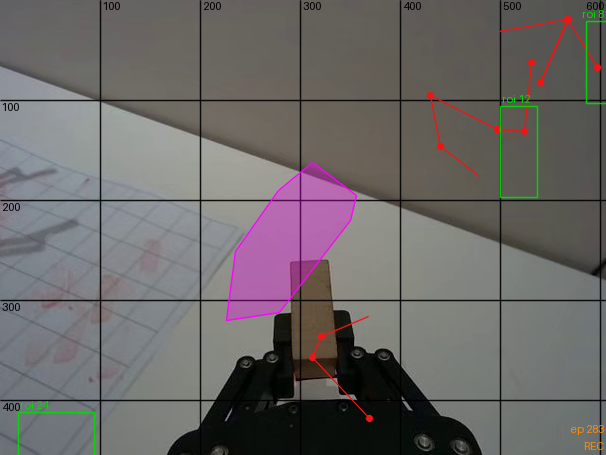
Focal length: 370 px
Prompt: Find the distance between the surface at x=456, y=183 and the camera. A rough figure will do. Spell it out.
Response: three hundred forty-four millimetres

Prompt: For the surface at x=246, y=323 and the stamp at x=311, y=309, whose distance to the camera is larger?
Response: the surface at x=246, y=323

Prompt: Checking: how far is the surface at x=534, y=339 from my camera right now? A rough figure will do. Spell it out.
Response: two hundred ninety-one millimetres

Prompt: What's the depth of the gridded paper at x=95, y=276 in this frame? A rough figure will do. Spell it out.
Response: two hundred ninety-four millimetres

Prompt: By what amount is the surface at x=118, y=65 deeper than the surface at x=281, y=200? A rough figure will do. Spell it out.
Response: fifty-seven millimetres

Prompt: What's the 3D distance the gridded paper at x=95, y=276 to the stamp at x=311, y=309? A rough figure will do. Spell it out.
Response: two hundred fifteen millimetres

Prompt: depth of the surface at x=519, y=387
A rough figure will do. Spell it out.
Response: two hundred sixty-seven millimetres

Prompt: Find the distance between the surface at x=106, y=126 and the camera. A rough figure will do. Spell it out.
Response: four hundred thirteen millimetres

